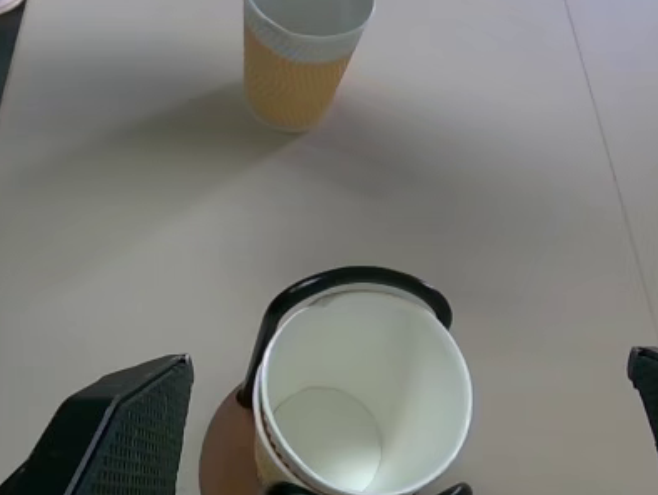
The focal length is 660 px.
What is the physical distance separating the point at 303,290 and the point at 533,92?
12.59 inches

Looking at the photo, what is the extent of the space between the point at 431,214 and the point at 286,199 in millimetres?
90

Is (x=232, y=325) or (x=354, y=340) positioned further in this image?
(x=232, y=325)

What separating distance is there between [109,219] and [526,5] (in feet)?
1.204

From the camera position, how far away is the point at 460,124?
446 mm

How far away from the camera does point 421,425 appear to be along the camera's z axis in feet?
0.838

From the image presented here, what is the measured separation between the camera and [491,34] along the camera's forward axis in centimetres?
49.9

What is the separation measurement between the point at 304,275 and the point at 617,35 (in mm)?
353

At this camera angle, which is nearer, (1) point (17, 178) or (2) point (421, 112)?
(1) point (17, 178)

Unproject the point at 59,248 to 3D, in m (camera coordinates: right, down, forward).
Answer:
(-0.137, 0.001, 0.337)

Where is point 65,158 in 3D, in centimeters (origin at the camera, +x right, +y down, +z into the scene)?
(-14.3, -4.8, 36.3)

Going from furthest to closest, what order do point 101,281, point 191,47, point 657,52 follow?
point 657,52 → point 191,47 → point 101,281

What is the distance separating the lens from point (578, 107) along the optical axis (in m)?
0.484

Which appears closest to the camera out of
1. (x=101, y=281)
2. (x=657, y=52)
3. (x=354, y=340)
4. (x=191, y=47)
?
(x=354, y=340)

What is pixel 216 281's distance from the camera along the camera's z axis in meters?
0.349

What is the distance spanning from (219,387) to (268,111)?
0.168 meters

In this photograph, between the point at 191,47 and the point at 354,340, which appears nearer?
the point at 354,340

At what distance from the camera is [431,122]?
44.1 centimetres

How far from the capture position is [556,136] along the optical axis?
1.525ft

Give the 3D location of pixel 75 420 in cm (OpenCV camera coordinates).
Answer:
(-2.9, 2.0, 7.5)

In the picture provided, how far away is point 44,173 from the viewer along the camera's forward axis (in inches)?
13.99

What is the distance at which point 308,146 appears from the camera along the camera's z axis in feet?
1.335

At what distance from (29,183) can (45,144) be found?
26 millimetres
